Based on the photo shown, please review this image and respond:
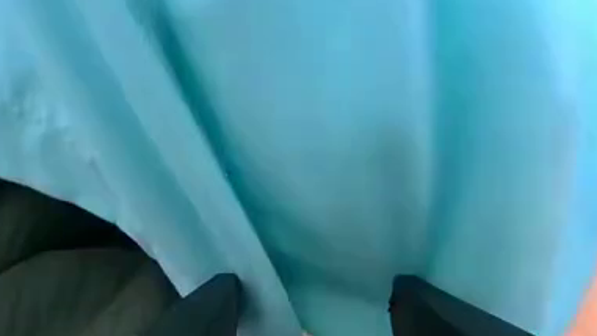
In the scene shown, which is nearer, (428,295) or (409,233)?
(428,295)

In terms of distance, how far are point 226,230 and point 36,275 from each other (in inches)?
3.32

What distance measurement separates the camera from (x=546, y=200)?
10.7cm

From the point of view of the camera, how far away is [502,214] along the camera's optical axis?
0.109 m

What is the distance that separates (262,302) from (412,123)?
0.163 feet

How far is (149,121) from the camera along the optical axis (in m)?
0.103

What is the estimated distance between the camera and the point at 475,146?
0.352 feet

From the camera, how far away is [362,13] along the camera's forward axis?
100 mm

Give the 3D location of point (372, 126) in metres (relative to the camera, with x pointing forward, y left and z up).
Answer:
(0.105, -0.015, 0.008)

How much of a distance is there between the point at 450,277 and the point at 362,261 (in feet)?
0.063

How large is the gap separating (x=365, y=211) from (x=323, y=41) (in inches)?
1.42

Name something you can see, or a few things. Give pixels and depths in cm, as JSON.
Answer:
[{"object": "turquoise cloth", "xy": [345, 129], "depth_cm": 10.5}]

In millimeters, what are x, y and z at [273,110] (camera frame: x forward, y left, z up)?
(105, 5, 12)

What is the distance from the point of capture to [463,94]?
0.105 meters

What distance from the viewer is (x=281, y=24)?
100 mm

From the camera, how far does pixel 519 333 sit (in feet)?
0.253
